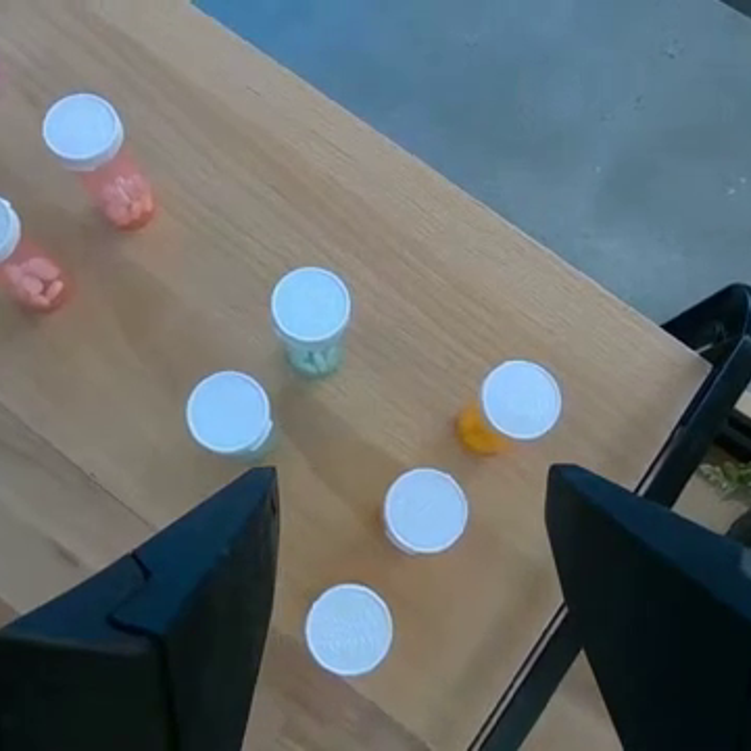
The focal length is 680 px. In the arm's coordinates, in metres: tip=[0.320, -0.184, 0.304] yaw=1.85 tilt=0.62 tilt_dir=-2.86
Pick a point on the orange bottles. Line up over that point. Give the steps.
Orange bottles: pixel (424, 512)
Spot straight below the gripper: (393, 523)
Error right in the picture ≈ 0.010 m
Error up in the picture ≈ 0.003 m
Picture right, in the arm's axes = (cos(yaw), sin(yaw)) = (cos(1.85), sin(1.85)) = (-0.276, 0.961)
Picture up, in the arm's axes = (-sin(yaw), cos(yaw)) = (-0.961, -0.276)
Move = error right × picture right + error up × picture up = 0.010 × (-0.276, 0.961) + 0.003 × (-0.961, -0.276) = (-0.006, 0.009) m
New position = tip + move = (0.320, -0.184) + (-0.006, 0.009) = (0.314, -0.175) m
Distance to move = √((-0.006)² + 0.009²) = 0.011 m
Already lined up (within 0.02 m)? 0.011 < 0.02, so yes
